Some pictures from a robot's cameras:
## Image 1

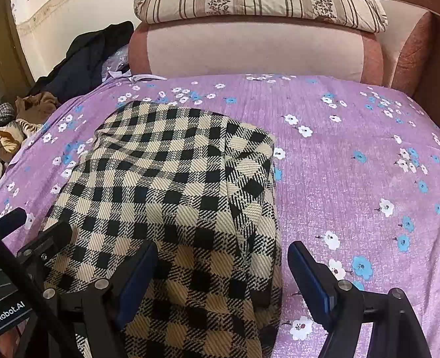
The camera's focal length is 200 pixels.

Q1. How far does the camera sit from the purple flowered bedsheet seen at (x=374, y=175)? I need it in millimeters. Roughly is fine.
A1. 217 millimetres.

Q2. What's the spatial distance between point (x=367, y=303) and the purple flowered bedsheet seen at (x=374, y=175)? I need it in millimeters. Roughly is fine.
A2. 228 millimetres.

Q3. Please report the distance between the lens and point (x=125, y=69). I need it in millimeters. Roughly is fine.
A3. 557 millimetres.

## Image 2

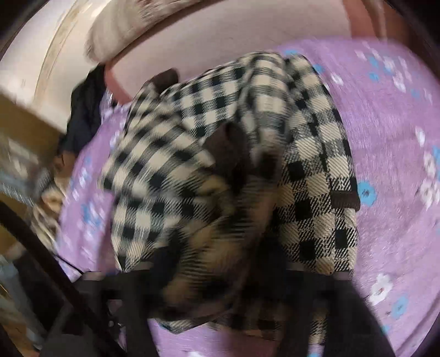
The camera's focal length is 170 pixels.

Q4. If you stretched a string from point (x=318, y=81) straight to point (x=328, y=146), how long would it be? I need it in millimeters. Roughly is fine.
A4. 71 millimetres.

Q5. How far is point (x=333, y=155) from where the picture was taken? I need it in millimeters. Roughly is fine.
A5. 107 millimetres.

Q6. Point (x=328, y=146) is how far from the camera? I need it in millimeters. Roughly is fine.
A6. 108 millimetres.

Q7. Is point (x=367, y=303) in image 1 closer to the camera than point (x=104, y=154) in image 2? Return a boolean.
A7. True

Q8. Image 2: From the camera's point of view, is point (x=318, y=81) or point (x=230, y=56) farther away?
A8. Point (x=230, y=56).

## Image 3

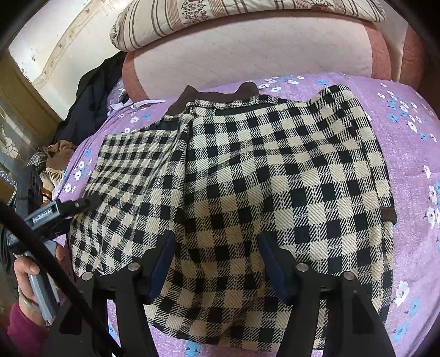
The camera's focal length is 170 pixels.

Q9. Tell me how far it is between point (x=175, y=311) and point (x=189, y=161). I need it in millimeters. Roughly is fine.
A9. 156 millimetres.

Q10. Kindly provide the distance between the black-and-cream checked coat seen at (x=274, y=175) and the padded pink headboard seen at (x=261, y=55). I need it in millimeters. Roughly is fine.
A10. 329 millimetres.

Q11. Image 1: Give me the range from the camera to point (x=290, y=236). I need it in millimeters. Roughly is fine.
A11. 179 millimetres.

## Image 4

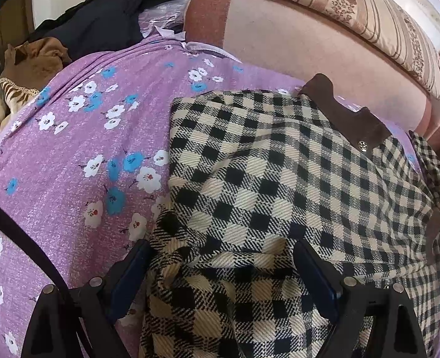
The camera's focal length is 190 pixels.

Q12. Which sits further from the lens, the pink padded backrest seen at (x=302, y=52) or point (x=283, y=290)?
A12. The pink padded backrest seen at (x=302, y=52).

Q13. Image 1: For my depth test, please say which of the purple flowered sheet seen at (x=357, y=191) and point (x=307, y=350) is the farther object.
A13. The purple flowered sheet seen at (x=357, y=191).

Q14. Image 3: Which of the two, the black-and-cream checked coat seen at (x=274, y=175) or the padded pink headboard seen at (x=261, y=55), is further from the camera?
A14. The padded pink headboard.

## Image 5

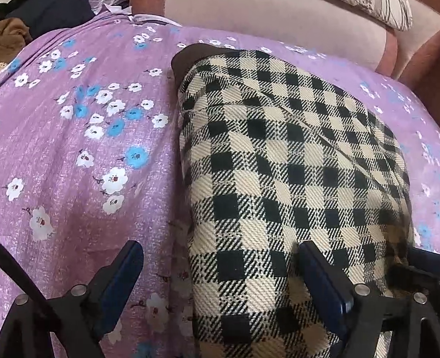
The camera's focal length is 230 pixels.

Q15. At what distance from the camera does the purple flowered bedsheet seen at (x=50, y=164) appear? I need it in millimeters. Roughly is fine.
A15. 172 millimetres.

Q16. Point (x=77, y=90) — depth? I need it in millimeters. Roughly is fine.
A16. 230 millimetres.

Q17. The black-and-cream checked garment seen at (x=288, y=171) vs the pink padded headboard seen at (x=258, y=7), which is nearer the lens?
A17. The black-and-cream checked garment.

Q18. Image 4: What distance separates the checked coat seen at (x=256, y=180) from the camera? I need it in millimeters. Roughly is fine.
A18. 142 millimetres.

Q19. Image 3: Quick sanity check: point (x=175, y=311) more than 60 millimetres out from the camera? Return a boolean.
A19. True

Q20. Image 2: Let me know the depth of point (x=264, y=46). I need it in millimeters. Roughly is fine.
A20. 257 millimetres.

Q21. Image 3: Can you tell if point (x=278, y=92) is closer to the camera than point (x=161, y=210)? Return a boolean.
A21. False

